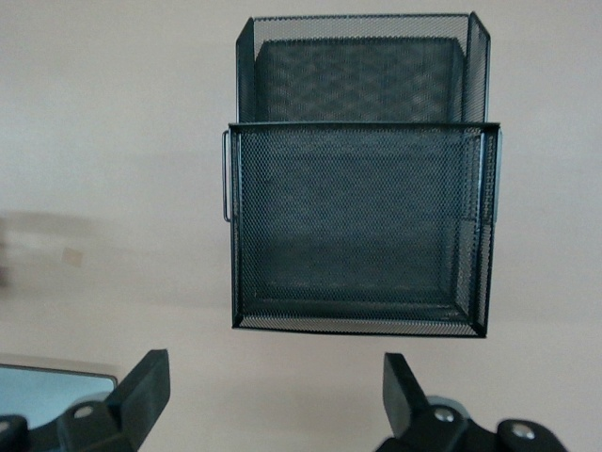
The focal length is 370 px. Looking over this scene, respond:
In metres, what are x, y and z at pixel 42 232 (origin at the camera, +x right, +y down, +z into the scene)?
(-0.384, 0.007, 0.531)

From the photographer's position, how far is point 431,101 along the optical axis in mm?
469

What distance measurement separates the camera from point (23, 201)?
0.53 meters

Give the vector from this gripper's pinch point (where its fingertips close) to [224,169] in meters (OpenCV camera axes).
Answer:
(-0.069, -0.118, 0.203)

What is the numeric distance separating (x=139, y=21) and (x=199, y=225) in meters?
0.29

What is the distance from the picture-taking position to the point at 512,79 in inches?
18.17

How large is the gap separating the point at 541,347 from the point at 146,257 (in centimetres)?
56.5

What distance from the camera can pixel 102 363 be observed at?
0.55 m

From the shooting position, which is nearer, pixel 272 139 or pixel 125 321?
pixel 272 139

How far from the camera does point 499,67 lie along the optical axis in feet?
1.51

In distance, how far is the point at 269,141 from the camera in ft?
1.19

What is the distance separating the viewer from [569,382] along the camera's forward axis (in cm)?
49.4

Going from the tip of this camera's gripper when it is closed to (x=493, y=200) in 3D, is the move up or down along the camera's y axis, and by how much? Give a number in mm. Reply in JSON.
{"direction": "up", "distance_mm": 85}

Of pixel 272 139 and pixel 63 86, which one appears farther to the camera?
pixel 63 86

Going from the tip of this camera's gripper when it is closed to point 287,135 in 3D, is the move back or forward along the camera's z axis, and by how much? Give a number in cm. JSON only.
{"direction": "forward", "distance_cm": 19.1}

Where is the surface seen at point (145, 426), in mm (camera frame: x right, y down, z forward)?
(-56, 70, 127)

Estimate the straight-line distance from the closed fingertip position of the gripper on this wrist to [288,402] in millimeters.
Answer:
413

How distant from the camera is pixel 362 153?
18.91 inches

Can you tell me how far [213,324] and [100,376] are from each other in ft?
0.64

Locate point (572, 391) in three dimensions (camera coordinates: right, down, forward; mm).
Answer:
(369, 225, 495)

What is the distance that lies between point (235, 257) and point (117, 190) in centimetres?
25.9

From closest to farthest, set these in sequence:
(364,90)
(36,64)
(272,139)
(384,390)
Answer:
(384,390) < (272,139) < (364,90) < (36,64)

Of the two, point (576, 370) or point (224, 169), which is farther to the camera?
point (576, 370)

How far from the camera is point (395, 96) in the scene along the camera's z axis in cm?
47.2

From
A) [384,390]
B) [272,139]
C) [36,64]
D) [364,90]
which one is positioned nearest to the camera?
[384,390]

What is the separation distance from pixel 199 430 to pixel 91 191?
0.39 metres

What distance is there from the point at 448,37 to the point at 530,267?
320mm
